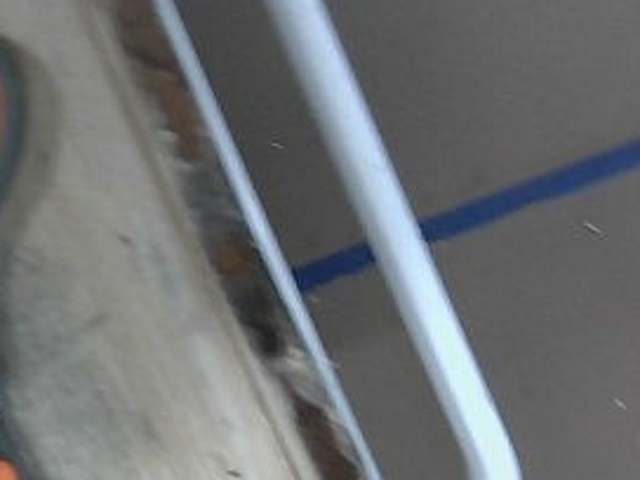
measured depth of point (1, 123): 259 mm
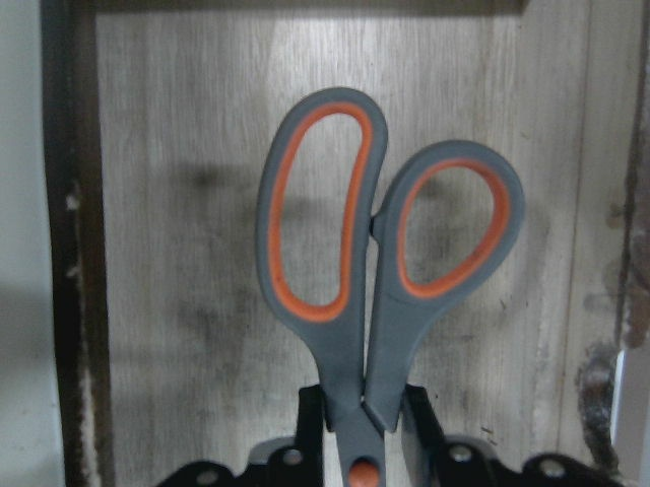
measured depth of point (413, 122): 196 mm
